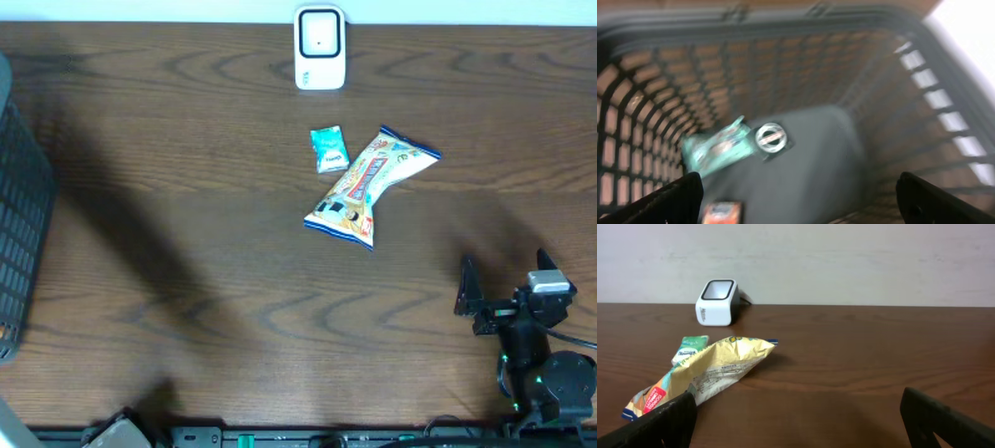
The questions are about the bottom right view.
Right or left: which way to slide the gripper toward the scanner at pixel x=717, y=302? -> It's left for the scanner at pixel x=717, y=302.
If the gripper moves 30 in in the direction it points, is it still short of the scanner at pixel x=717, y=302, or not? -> no
